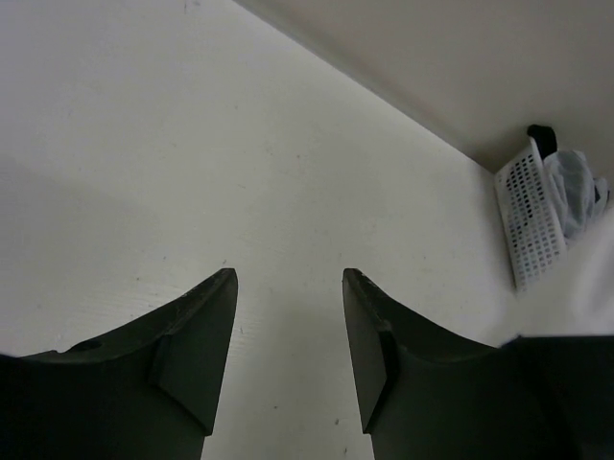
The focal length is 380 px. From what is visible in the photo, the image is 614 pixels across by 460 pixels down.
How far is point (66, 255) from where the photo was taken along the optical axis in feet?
0.907

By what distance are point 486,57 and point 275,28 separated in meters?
0.325

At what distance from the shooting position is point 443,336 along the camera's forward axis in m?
0.079

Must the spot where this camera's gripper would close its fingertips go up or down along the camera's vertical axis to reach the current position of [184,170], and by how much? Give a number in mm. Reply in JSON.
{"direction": "up", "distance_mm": 80}

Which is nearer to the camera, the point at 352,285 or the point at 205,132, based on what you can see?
the point at 352,285

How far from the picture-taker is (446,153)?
69.3 centimetres

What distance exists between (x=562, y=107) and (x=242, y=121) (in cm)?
57.4

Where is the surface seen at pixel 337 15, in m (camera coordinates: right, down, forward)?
(0.053, -0.314, 0.531)

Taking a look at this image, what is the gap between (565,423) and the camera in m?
0.031

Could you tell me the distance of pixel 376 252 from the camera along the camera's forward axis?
0.479 meters

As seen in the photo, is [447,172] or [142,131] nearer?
[142,131]

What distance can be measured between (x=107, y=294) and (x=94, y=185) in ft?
0.302

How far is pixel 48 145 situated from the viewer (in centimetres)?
29.6

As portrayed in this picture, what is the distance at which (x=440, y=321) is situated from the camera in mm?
506

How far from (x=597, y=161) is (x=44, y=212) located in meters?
0.939

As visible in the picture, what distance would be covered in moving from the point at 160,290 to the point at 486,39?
0.565 meters

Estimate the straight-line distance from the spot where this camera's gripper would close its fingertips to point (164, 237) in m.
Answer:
0.210

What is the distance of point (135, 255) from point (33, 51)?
0.645 feet

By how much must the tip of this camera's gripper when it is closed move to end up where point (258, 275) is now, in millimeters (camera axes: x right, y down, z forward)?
(-36, 23, 217)

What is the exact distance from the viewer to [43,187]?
28.3 cm

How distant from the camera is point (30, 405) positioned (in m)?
0.044

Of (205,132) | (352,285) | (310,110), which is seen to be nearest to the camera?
(352,285)

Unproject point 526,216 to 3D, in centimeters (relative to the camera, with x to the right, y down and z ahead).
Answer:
(41.2, -3.5, 67.6)

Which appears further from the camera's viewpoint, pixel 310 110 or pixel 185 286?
pixel 310 110

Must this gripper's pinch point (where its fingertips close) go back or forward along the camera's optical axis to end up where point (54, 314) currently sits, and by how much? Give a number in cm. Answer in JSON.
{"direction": "forward", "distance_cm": 11.0}

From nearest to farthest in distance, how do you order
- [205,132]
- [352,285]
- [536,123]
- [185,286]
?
[352,285], [185,286], [205,132], [536,123]

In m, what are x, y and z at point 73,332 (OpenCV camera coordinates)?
(-0.160, 0.069, 0.262)
